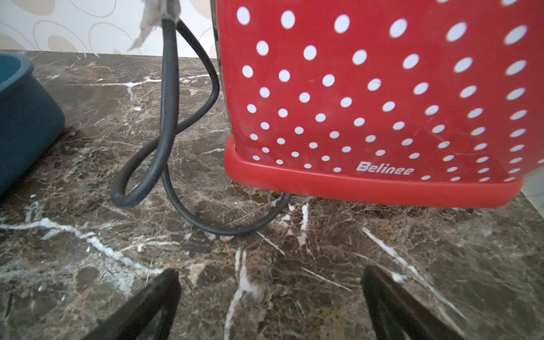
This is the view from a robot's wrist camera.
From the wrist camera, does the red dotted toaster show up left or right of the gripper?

Right.

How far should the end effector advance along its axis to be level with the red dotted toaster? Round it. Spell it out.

Five centimetres.

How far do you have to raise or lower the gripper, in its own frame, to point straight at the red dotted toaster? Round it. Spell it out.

Seven centimetres up.

